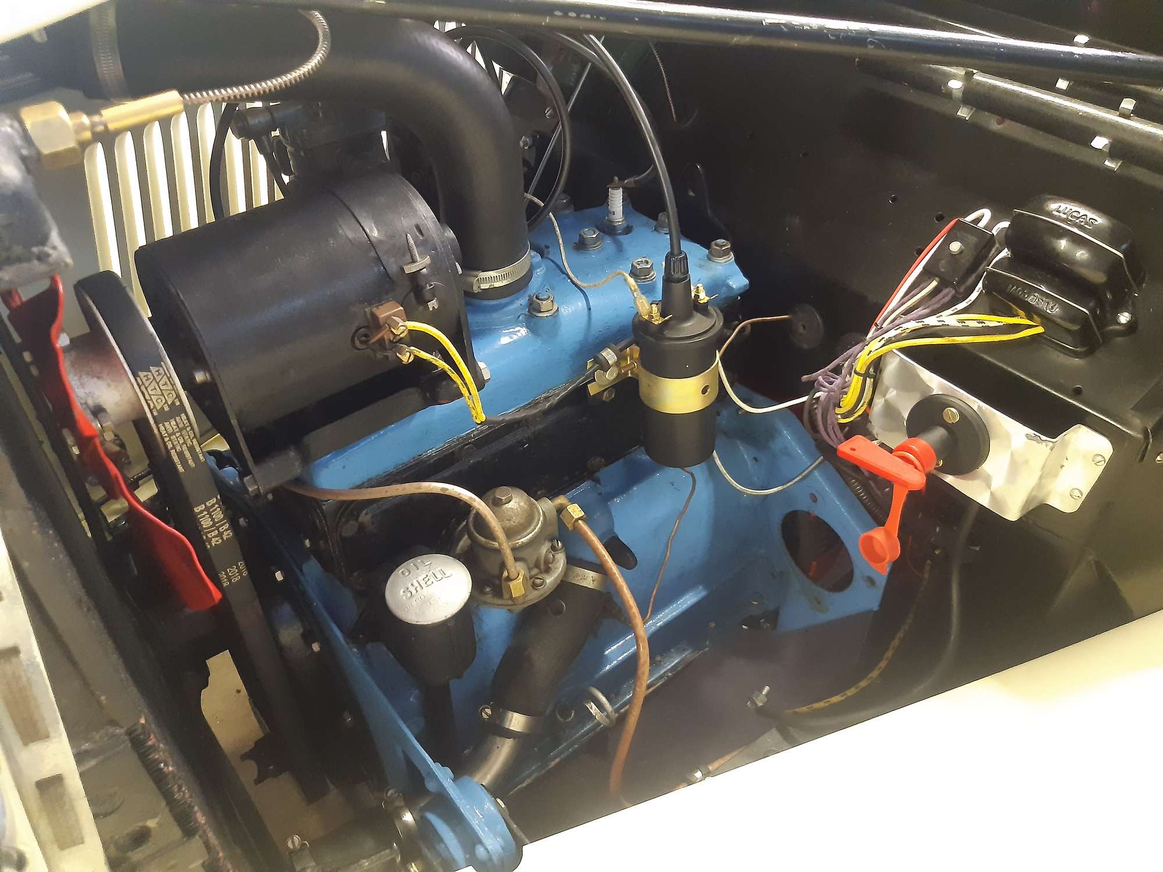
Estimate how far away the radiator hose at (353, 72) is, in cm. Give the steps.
Opposite edges: (62, 24), (528, 268)
Actual size: about 34.2 cm
Apparent size = sqrt((528 - 62)^2 + (268 - 24)^2) = 526 px
Focal length: about 870 px
Depth = focal length * actual size / apparent size = 870 * 34.2 / 526 = 56.6 cm
